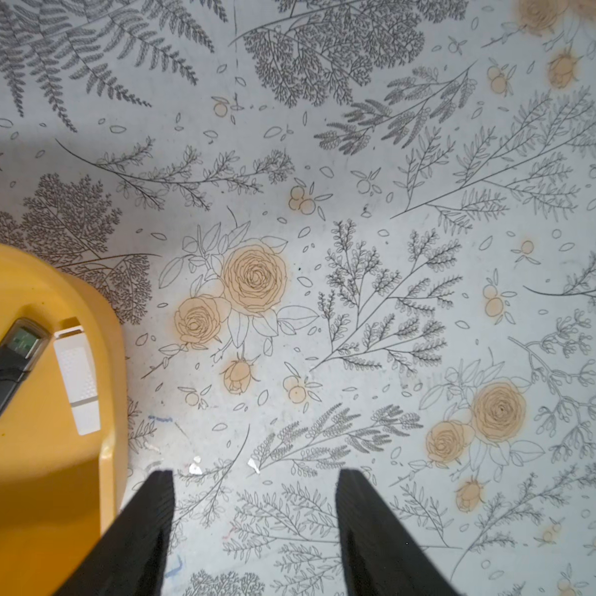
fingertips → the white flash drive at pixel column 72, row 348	13 cm.
